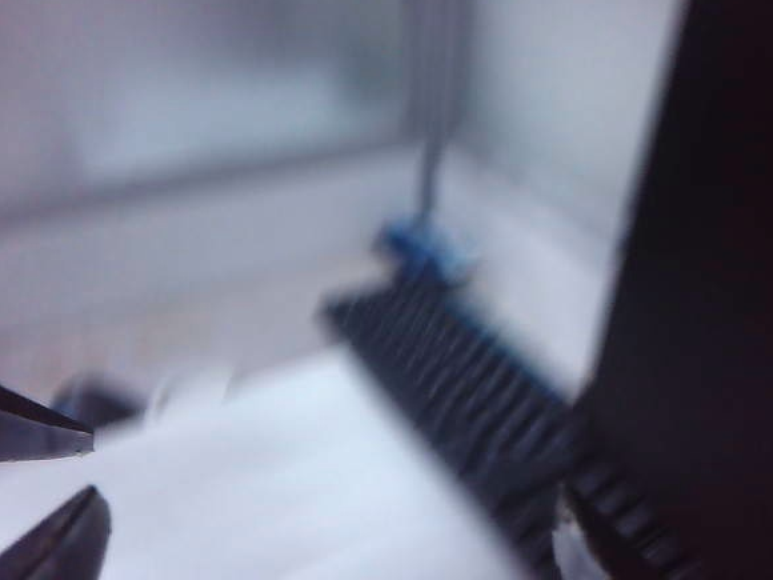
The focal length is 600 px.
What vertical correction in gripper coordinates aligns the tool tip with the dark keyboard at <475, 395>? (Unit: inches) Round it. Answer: 11 down
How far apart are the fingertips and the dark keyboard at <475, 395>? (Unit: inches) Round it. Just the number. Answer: 17
